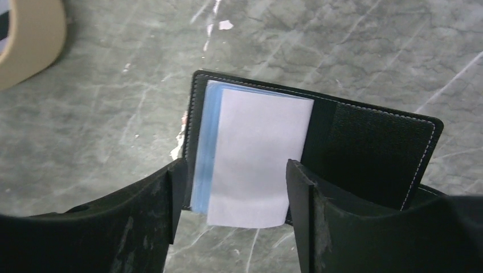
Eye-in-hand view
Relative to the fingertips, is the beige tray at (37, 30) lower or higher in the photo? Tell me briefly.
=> In the photo, the beige tray at (37, 30) appears higher than the fingertips.
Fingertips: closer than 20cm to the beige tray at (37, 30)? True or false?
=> True
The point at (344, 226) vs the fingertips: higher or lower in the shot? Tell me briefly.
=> In the shot, the point at (344, 226) appears lower than the fingertips.
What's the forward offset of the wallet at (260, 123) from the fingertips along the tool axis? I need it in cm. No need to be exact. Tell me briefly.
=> Around 3cm forward.
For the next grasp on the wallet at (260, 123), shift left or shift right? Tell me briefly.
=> Right, judging by the image.
